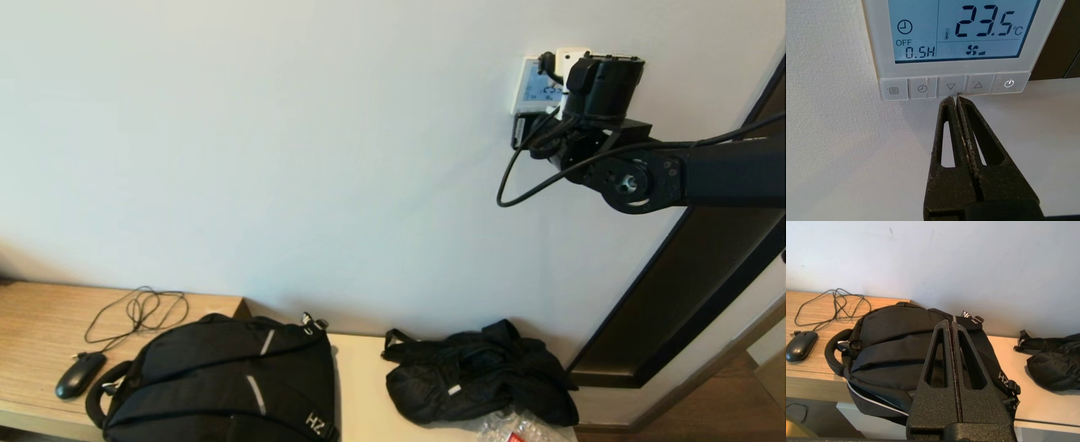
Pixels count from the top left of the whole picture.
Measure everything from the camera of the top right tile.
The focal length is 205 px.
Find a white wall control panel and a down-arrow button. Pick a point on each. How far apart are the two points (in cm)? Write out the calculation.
White wall control panel: pixel (955, 68), depth ≈ 10.3 cm
Down-arrow button: pixel (950, 86), depth ≈ 11.1 cm
Offset in the image plane ≈ 0.8 cm
Depth offset = 11.1 − 10.3 = 0.8 cm
Total distance = √(offset in the image plane² + depth offset²) = √(0.8² + 0.8²) = 1.1 cm
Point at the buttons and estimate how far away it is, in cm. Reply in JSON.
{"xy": [922, 89], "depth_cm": 11.0}
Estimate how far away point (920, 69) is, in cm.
10.1
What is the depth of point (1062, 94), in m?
0.154
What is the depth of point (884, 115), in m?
0.147
